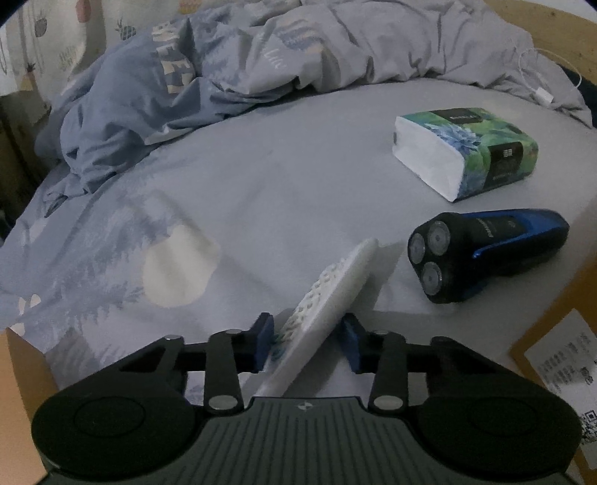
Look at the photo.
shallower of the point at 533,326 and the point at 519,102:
the point at 533,326
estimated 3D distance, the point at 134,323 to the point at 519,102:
32.4 inches
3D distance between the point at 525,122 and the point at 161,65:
27.4 inches
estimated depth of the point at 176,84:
15.9 inches
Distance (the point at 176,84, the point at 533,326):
23.6 inches
